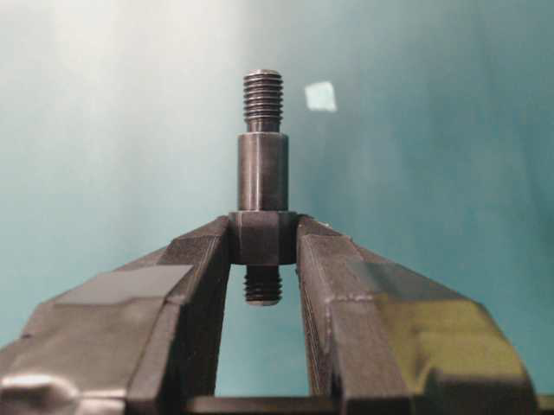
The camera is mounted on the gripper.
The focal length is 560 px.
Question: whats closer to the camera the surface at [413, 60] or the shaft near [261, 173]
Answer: shaft near [261, 173]

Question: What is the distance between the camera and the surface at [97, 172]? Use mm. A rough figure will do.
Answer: 249

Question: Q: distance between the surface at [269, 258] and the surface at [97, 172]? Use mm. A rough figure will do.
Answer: 126

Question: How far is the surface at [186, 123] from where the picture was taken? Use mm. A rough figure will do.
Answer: 250

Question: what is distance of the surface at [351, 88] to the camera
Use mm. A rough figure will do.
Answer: 242

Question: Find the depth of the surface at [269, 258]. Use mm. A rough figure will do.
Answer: 154

